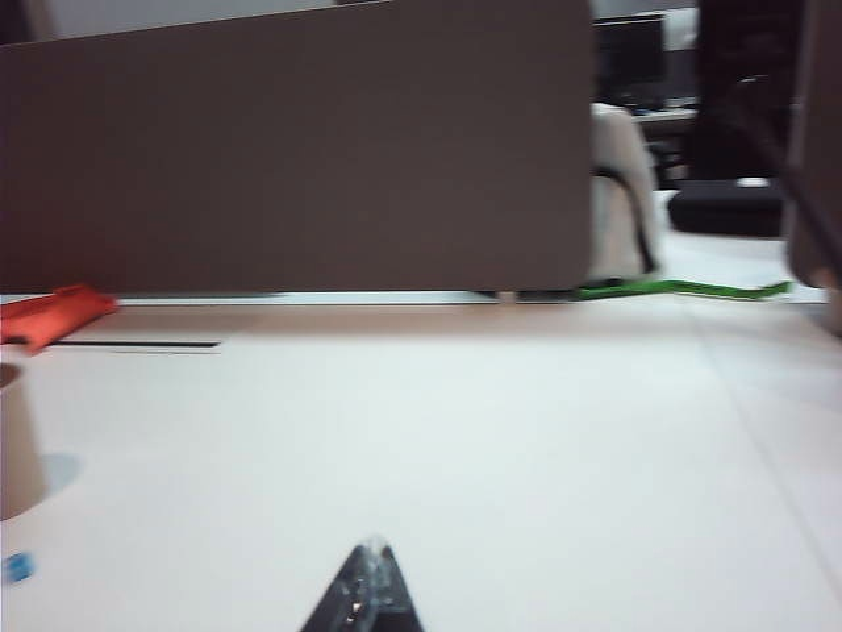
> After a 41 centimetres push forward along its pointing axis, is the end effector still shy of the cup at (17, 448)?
no
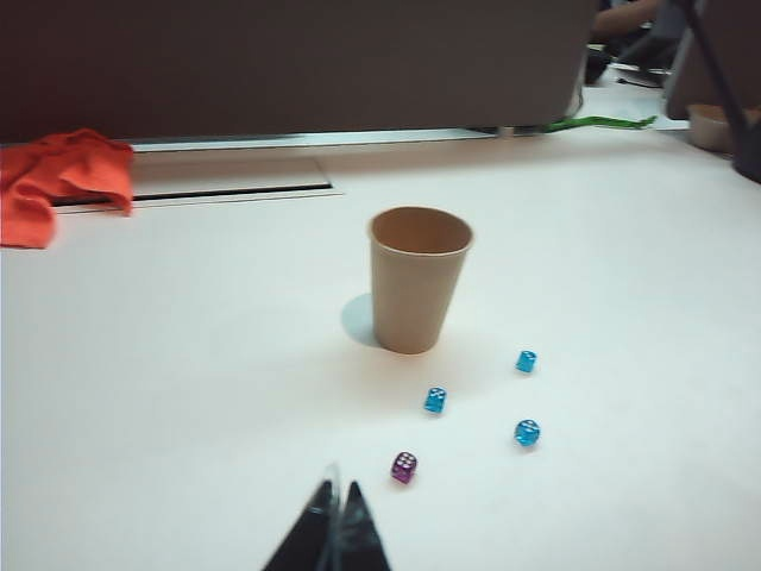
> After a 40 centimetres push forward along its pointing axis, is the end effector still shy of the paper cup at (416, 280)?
no
